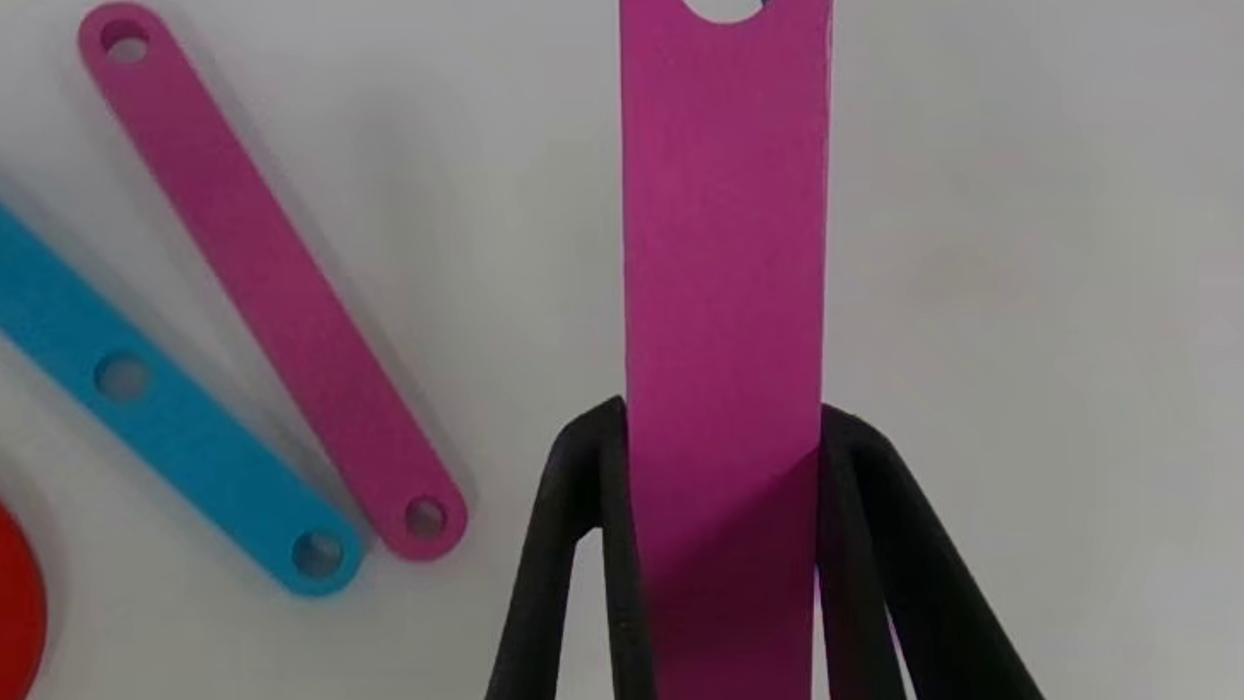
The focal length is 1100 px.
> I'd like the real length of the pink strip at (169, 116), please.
I'd put the pink strip at (169, 116) at 5.2 inches.
